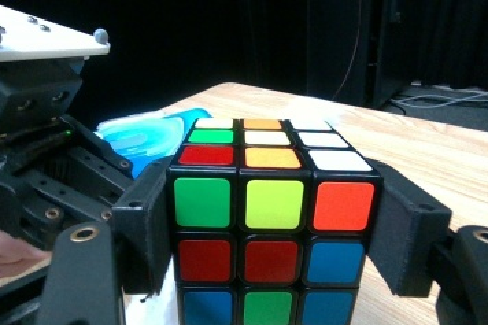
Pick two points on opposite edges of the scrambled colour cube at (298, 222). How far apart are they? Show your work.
Real size ≈ 5.2 cm
Edge pixels: (172, 222), (373, 222)
Size in pixels = 373 − 172 = 201 px
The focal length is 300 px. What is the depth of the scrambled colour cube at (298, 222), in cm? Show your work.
Depth = focal length × real size ÷ size in pixels = 300 × 5.2 ÷ 201 = 7.8 cm
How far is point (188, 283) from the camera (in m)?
0.09
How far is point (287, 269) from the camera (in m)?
0.08
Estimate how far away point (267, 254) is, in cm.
7.9
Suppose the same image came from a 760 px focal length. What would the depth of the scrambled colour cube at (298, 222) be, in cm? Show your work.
Depth = focal length × real size ÷ size in pixels = 760 × 5.2 ÷ 201 = 19.7 cm
